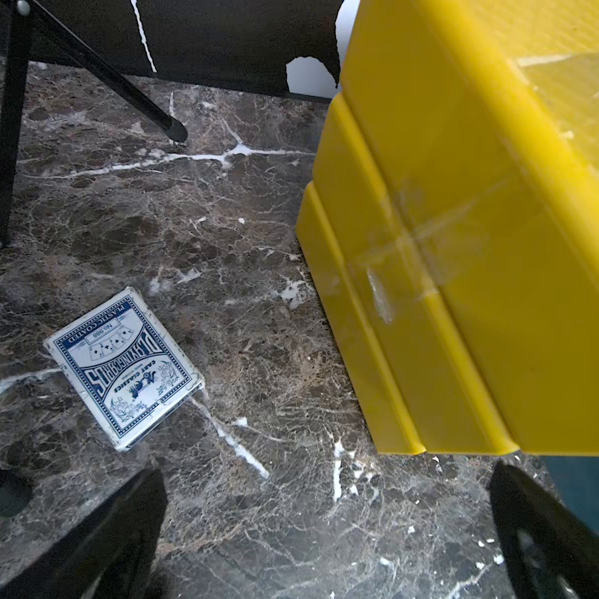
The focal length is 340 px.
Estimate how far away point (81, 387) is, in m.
0.227
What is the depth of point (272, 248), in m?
0.325
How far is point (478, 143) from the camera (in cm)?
12.1
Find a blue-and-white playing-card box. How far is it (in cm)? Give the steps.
Location: (133, 375)
Edges: (89, 312), (162, 418)
Apparent size = sqrt((162 - 89)**2 + (418 - 312)**2) = 129 px
Physical size ~ 9.1 cm
Depth = focal length * physical size / apparent size = 340 * 9.1 / 129 = 24.0 cm
